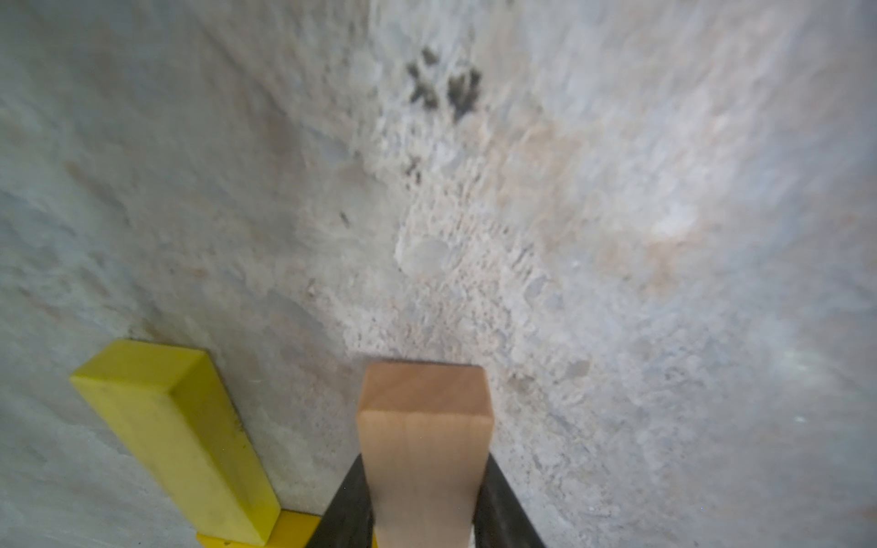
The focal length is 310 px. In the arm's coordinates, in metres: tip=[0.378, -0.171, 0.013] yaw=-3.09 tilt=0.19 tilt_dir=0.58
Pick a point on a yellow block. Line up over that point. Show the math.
Yellow block: at (153, 389)
Where the gripper would land: (426, 460)
Error right in the picture ≈ -0.063 m
Error up in the picture ≈ 0.036 m
Picture right, in the arm's axes = (cos(yaw), sin(yaw)) = (cos(-3.09), sin(-3.09)) = (-0.999, -0.052)
Picture up, in the arm's axes = (-sin(yaw), cos(yaw)) = (0.052, -0.999)
Move = error right · picture right + error up · picture up = -0.063 · (-0.999, -0.052) + 0.036 · (0.052, -0.999) = (0.065, -0.033) m
Target = tip + move = (0.378, -0.171) + (0.065, -0.033) = (0.443, -0.204) m
Length of the move = √(0.065² + (-0.033)²) = 0.073 m
Lined up before the move (within 0.02 m)? 0.073 ≥ 0.02, so no
